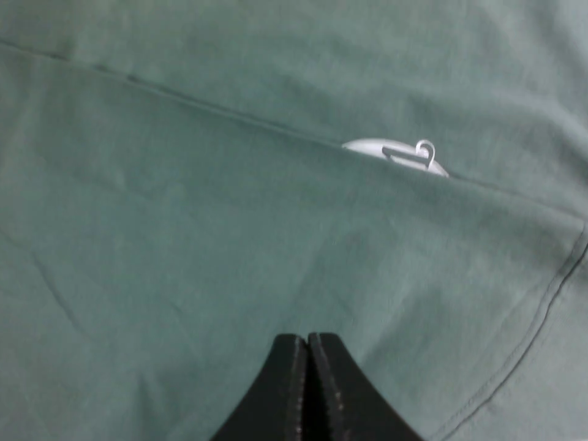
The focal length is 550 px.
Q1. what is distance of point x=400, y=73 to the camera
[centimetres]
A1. About 25.9 cm

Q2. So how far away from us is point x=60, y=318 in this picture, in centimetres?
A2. About 22.7 cm

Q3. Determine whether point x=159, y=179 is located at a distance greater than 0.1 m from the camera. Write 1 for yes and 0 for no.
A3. 1

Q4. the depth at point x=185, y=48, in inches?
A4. About 10.1 in

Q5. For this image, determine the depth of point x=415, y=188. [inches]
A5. About 9.7 in

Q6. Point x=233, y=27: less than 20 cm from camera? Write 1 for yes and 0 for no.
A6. 0

